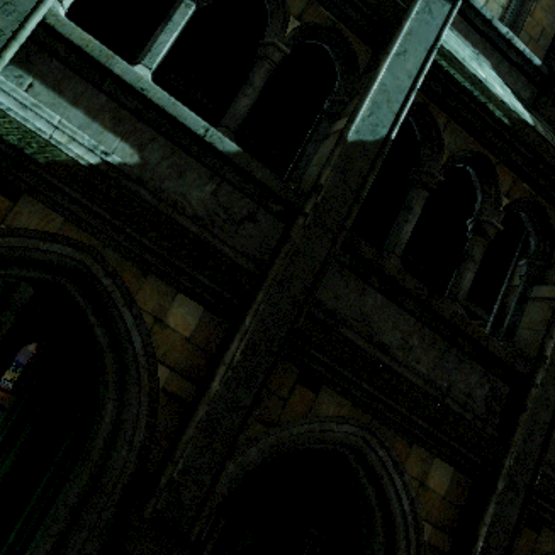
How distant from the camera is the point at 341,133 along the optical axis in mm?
5136

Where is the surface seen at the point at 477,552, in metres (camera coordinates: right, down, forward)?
(1.81, 2.55, 5.87)

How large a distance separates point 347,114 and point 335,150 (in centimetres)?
57

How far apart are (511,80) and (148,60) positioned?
611 centimetres

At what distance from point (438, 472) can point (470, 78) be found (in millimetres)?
4121

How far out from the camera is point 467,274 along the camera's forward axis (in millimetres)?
6460

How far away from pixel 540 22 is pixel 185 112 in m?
7.06

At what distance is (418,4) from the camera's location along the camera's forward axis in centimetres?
555

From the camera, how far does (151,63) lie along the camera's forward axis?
4617mm

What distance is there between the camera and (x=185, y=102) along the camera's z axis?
10.4 metres

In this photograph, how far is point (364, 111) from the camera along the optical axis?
5.26 metres

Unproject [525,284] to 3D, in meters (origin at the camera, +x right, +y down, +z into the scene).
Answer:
(2.83, 0.02, 7.01)

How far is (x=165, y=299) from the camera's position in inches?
180

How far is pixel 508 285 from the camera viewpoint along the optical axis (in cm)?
721

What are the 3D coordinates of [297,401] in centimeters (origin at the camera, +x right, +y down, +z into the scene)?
(13, 110, 522)

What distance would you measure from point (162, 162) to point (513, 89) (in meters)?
6.27

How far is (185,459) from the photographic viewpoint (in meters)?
4.42
